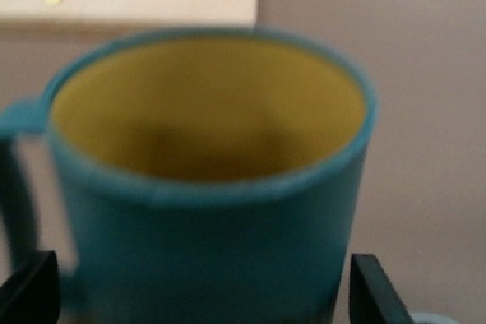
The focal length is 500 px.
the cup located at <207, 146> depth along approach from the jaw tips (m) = 0.009
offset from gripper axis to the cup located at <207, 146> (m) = 0.001 right; 0.044 up
